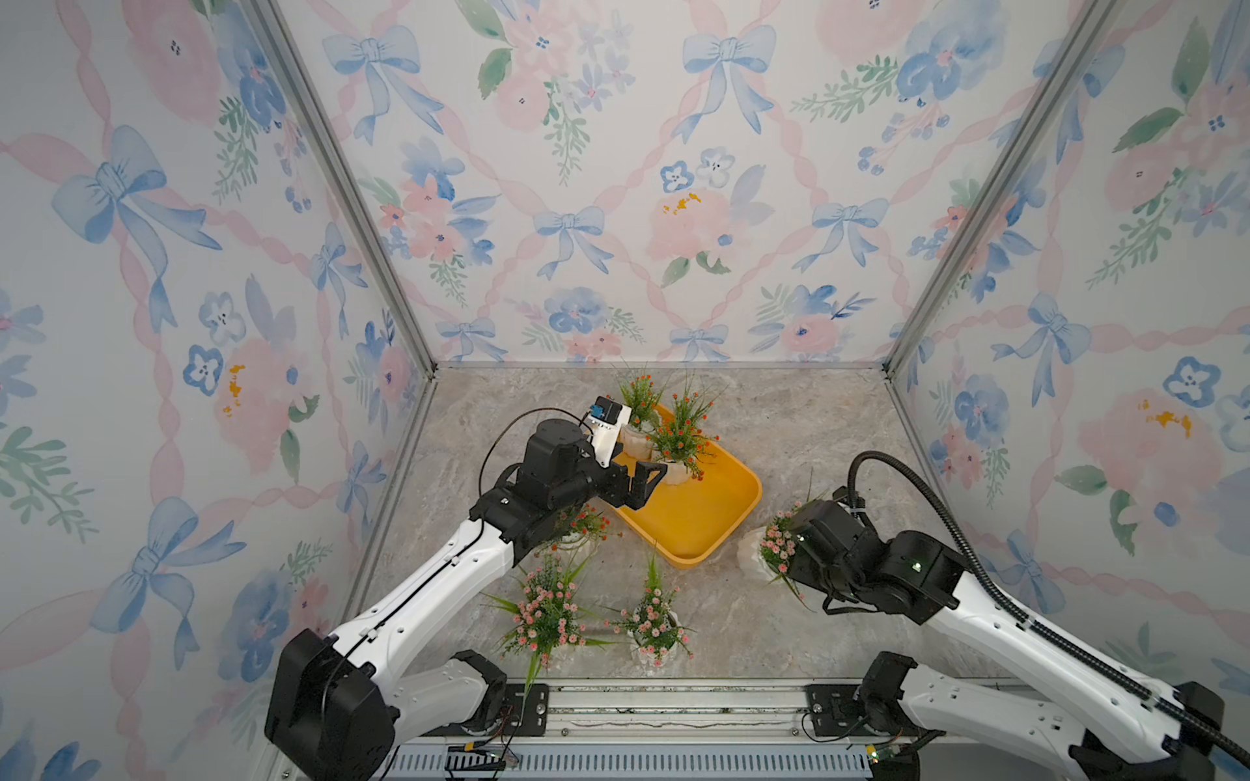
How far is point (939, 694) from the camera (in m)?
0.604
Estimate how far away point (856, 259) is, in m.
1.040
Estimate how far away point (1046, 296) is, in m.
0.814
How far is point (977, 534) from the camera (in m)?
0.972
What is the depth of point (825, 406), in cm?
115.9
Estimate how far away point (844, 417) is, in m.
1.130
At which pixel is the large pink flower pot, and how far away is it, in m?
(548, 617), 0.693 m
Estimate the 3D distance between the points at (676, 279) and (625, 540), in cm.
57.2
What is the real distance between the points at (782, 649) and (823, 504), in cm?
37.7
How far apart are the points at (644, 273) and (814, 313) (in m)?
0.418
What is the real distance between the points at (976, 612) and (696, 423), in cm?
53.5
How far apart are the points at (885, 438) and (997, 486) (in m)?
0.226
